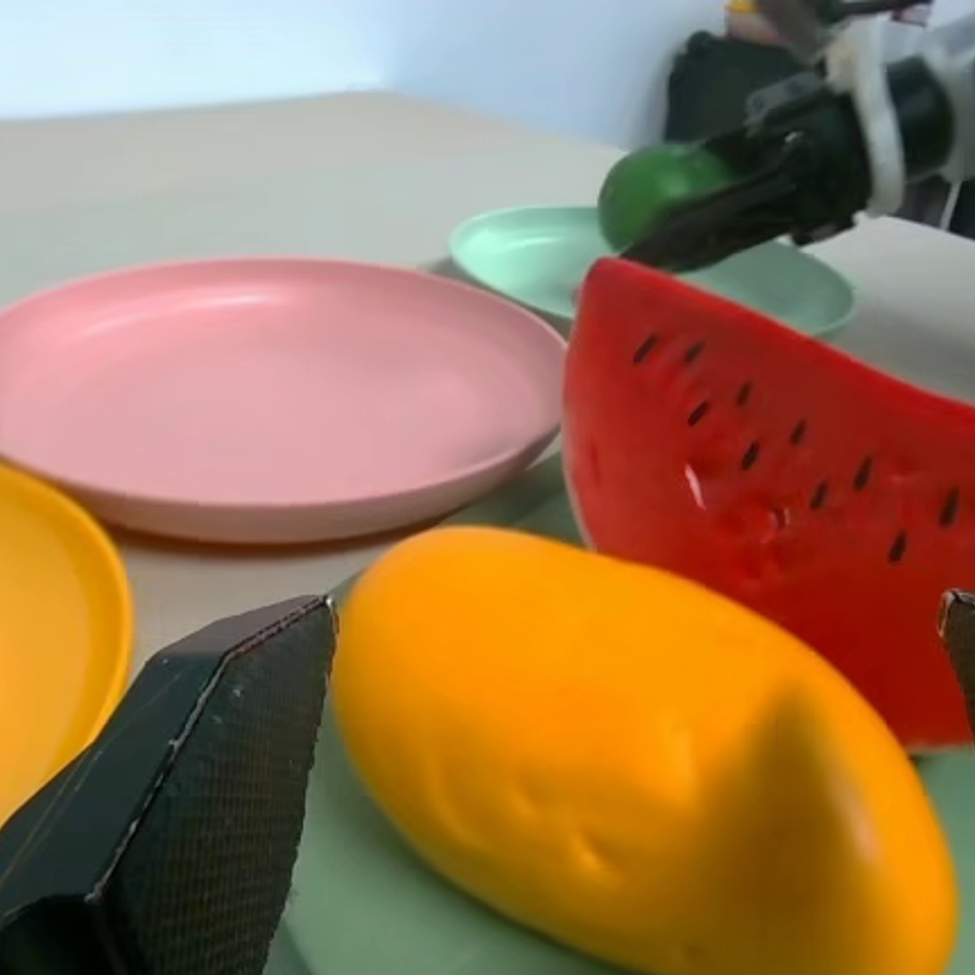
In real life, the lime @ 654,179 is about 0.050 m long.
Seen from the camera, the green plate @ 532,254 lies at a depth of 0.468 m.
